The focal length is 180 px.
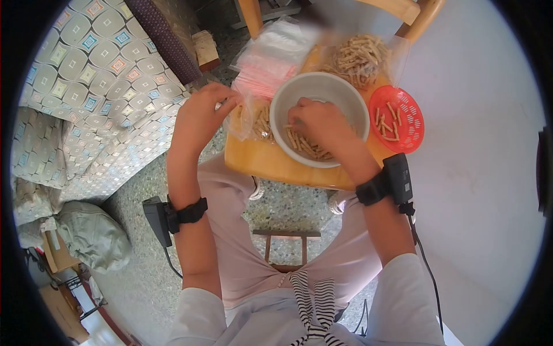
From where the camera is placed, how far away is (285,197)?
818 mm

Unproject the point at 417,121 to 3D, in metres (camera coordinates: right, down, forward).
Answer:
(0.344, -0.127, 0.336)

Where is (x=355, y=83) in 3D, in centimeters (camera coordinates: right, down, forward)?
(17.4, -20.5, 35.1)

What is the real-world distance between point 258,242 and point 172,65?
2.649ft

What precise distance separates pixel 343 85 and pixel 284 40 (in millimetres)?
201

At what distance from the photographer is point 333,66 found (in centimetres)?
35.3

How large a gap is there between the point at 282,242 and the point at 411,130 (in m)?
0.72

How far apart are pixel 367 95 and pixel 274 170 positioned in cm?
29.9

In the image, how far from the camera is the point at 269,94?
358 mm

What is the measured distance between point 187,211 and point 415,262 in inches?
13.52

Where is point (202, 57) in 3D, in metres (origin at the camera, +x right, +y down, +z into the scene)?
(-0.211, -0.306, 0.369)

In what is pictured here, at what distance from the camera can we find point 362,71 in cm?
32.0

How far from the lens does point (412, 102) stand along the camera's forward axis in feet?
1.09

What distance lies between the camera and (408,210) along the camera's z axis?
0.21 meters

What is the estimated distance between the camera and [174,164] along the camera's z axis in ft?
0.69

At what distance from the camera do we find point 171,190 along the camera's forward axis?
0.22 meters

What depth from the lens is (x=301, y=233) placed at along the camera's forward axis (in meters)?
0.78
